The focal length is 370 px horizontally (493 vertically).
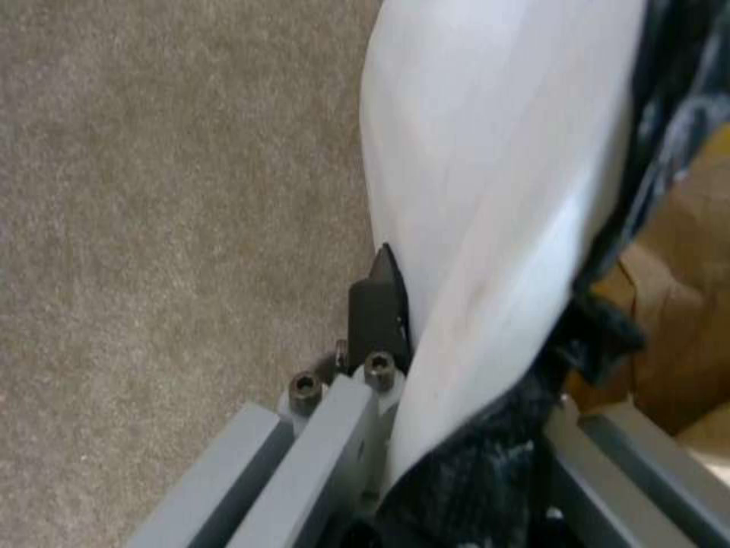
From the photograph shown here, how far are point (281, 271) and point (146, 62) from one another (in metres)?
0.159

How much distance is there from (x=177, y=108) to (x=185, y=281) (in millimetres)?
103

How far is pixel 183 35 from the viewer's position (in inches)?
11.49

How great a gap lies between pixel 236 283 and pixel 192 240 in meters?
0.042

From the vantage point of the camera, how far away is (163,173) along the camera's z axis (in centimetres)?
28.9

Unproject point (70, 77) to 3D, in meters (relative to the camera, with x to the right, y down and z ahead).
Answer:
(-0.209, -0.104, 0.262)

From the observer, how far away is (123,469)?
281 mm

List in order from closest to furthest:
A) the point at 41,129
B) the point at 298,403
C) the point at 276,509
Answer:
the point at 276,509
the point at 298,403
the point at 41,129

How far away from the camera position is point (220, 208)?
30.8 cm

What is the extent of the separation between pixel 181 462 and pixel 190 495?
27.4 cm

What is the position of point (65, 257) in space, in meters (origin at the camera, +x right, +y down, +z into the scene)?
(-0.214, -0.008, 0.264)

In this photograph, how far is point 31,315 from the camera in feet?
0.842

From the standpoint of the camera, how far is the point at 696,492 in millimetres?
69

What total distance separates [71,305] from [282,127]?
190 millimetres

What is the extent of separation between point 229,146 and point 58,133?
11.4 cm

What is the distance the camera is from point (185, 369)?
0.299 meters

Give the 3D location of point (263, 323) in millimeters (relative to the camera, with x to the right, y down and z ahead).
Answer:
(-88, 33, 325)

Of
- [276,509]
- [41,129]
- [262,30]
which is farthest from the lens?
[262,30]

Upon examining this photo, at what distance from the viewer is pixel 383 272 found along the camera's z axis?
0.425 feet

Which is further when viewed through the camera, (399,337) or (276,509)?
(399,337)

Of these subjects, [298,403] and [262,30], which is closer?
[298,403]

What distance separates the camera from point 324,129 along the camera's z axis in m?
0.345

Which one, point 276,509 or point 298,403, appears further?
point 298,403
